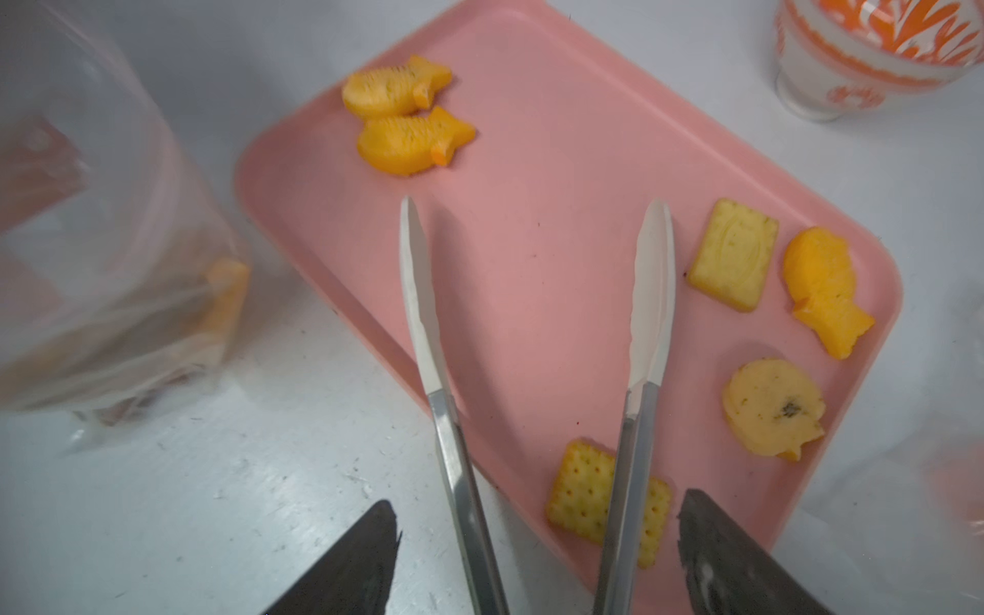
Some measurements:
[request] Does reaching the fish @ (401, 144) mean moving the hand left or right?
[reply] It's left for the fish @ (401, 144).
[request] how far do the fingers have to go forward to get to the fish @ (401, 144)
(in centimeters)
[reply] About 14.5 cm.
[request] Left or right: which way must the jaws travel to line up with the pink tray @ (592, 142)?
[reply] right
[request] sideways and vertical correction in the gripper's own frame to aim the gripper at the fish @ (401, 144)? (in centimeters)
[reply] Move the gripper 6.6 cm left and 8.3 cm up.
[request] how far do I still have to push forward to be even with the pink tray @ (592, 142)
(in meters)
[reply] Around 0.177 m to go.
